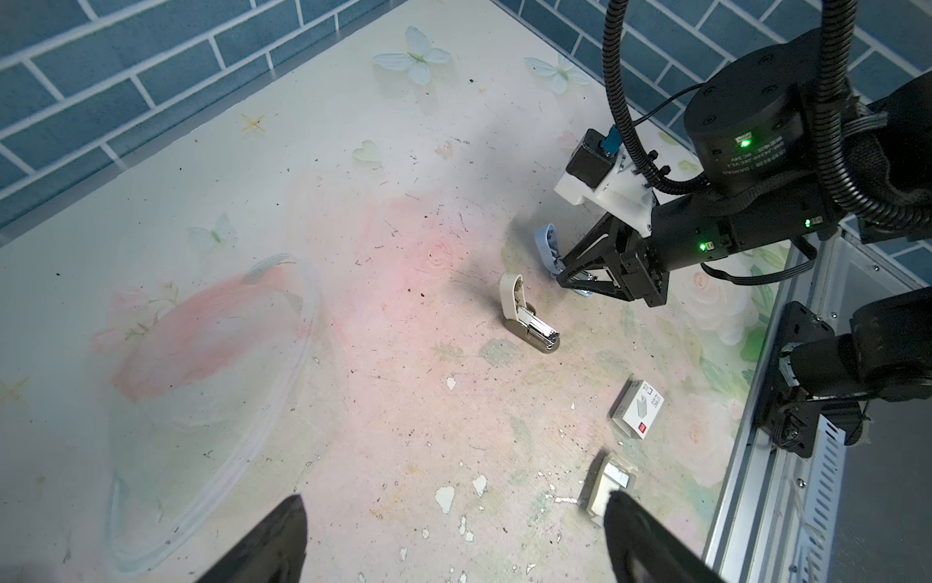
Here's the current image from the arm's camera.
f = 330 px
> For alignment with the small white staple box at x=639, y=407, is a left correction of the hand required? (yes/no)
No
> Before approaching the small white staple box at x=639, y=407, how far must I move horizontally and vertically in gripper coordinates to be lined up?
Right 205 millimeters, down 153 millimeters
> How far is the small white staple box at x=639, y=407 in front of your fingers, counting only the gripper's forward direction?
Roughly 212 millimeters
